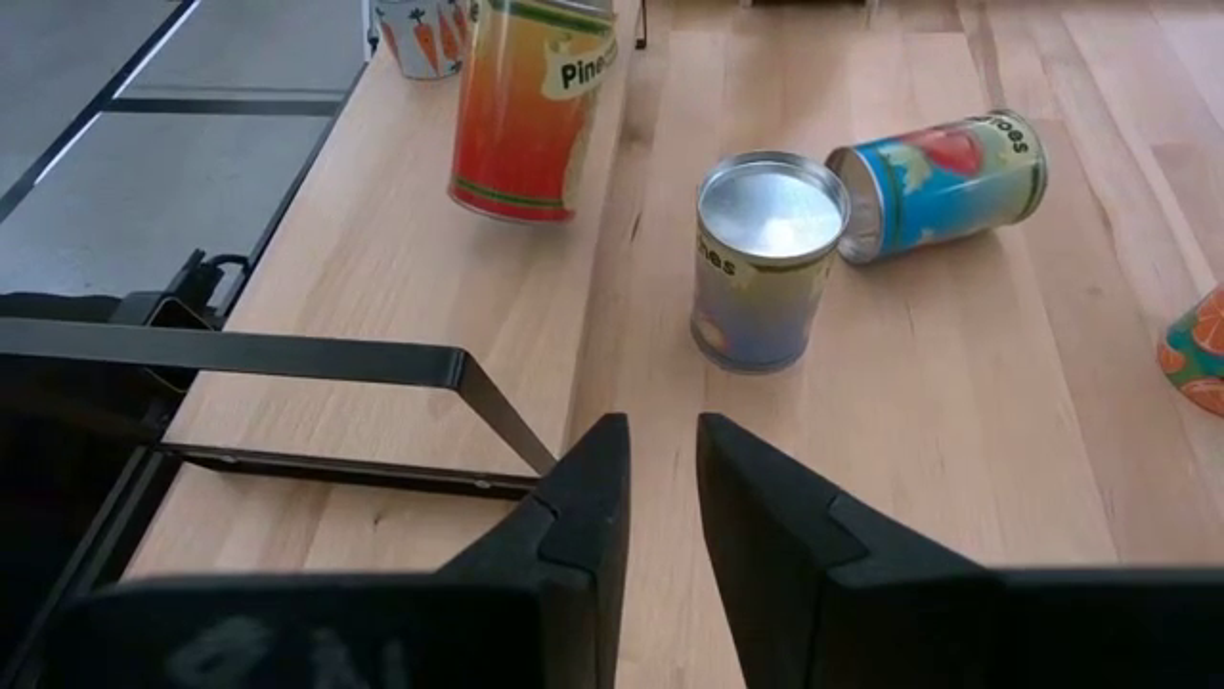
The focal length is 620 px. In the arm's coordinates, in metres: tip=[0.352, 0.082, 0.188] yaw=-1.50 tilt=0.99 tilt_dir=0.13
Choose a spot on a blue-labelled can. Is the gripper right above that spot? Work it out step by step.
Blue-labelled can: pixel (771, 194)
Spot straight below the gripper: (679, 656)
Offset right in the picture ≈ 0.054 m
Offset up in the picture ≈ 0.174 m
Picture right, in the arm's axes = (cos(yaw), sin(yaw)) = (cos(-1.50), sin(-1.50)) = (0.071, -0.997)
Picture up, in the arm's axes = (-sin(yaw), cos(yaw)) = (0.997, 0.071)
Move = offset right × picture right + offset up × picture up = 0.054 × (0.071, -0.997) + 0.174 × (0.997, 0.071) = (0.177, -0.041) m
Target = tip + move = (0.352, 0.082) + (0.177, -0.041) = (0.529, 0.041) m
Length of the move = √(0.177² + (-0.041)²) = 0.182 m
Lined up (within 0.02 m)? 0.182 ≥ 0.02, so no
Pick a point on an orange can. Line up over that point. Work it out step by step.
Orange can: pixel (542, 54)
Spot straight below the gripper: (679, 656)
Offset right in the picture ≈ -0.044 m
Offset up in the picture ≈ 0.210 m
Picture right, in the arm's axes = (cos(yaw), sin(yaw)) = (cos(-1.50), sin(-1.50)) = (0.071, -0.997)
Picture up, in the arm's axes = (-sin(yaw), cos(yaw)) = (0.997, 0.071)
Move = offset right × picture right + offset up × picture up = -0.044 × (0.071, -0.997) + 0.210 × (0.997, 0.071) = (0.206, 0.059) m
Target = tip + move = (0.352, 0.082) + (0.206, 0.059) = (0.558, 0.141) m
Length of the move = √(0.206² + 0.059²) = 0.214 m
Lined up before the move (within 0.02 m)? 0.214 ≥ 0.02, so no
